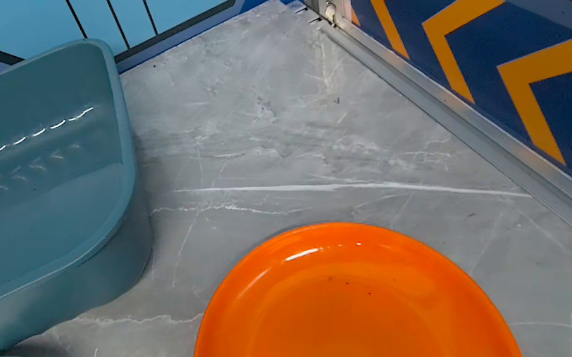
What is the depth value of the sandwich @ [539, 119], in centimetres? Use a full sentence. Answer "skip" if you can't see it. skip
